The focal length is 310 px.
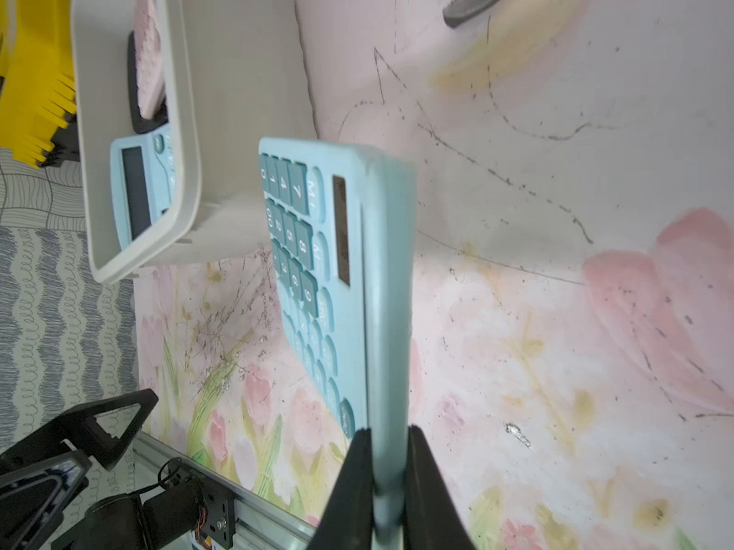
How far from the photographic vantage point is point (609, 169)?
0.173 m

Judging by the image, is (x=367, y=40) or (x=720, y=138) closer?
(x=720, y=138)

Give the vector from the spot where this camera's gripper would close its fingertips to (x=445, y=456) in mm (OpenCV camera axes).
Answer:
(57, 86, 149)

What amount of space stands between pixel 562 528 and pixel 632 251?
17.0 centimetres

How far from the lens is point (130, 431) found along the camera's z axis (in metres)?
0.313

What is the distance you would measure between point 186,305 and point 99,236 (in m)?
0.232

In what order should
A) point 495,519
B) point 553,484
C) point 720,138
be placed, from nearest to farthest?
point 720,138, point 553,484, point 495,519

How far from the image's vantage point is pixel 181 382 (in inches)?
21.48

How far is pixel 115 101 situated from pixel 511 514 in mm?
518

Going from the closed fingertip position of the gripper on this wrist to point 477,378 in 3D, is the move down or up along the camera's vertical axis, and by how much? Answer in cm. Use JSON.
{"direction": "down", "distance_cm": 2.3}

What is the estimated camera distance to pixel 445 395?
0.243 meters

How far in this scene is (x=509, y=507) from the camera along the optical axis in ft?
0.707

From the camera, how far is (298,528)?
36.1 cm

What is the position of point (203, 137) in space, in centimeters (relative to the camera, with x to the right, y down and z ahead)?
(-10.2, -8.1, 19.8)

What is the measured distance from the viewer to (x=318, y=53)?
0.315m

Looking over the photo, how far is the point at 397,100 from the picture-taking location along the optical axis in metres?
0.255

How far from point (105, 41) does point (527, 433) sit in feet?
1.770

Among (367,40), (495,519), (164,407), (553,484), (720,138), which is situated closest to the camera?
(720,138)

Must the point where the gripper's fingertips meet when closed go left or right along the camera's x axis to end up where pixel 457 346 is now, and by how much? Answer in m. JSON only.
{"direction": "right", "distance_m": 0.064}

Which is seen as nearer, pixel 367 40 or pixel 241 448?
pixel 367 40

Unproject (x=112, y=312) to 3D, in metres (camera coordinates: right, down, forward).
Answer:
(-0.540, 0.074, 0.693)

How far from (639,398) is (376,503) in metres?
0.182

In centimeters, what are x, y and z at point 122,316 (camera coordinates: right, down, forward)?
(-52.9, 8.3, 70.5)

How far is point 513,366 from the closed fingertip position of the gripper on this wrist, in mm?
150

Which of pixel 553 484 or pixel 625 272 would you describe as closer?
pixel 625 272

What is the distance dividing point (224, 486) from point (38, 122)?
537 millimetres

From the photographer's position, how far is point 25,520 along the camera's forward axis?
20.9 cm
